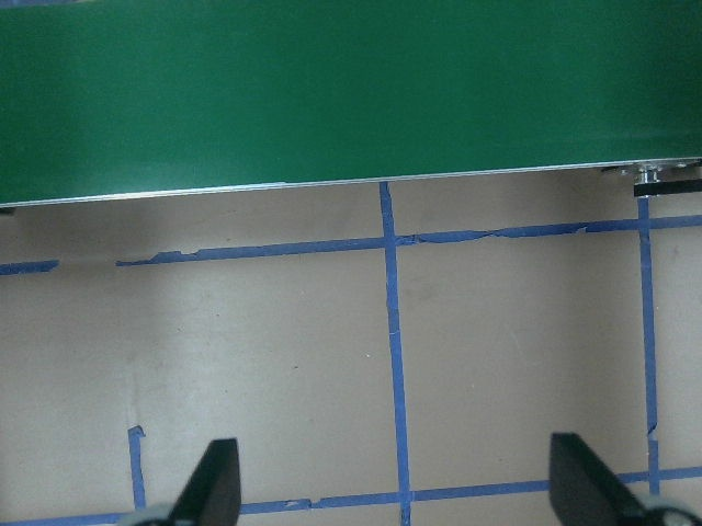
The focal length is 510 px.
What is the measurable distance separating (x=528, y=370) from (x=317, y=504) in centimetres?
23.5

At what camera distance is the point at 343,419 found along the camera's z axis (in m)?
0.475

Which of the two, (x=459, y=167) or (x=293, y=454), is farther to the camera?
(x=293, y=454)

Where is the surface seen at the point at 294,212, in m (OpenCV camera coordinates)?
(-0.056, -0.046, 0.466)

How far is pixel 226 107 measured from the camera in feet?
1.276

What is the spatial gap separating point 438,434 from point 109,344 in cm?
31.6

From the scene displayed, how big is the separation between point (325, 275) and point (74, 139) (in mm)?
230

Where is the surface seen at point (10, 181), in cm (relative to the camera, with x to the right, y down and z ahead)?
(-26.4, -6.2, 38.7)

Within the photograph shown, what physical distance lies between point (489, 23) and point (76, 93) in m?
0.322

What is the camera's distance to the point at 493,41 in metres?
0.394

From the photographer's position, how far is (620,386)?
1.575 feet

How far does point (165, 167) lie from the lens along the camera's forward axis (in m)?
0.389

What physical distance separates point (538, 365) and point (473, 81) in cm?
26.4

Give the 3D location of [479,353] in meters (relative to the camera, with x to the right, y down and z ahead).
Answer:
(0.117, 0.085, 0.475)

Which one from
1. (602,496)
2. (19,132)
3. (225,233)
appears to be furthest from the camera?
(225,233)

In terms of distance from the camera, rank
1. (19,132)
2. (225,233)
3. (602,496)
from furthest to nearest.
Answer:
(225,233), (19,132), (602,496)

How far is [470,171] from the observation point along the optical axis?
1.299 feet

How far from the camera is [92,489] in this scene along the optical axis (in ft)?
1.547

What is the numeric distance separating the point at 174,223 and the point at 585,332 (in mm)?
394

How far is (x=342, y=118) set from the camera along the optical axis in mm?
392

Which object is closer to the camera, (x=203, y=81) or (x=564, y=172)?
(x=203, y=81)

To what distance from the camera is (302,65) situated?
0.390 m

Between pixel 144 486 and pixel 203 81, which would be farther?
pixel 144 486
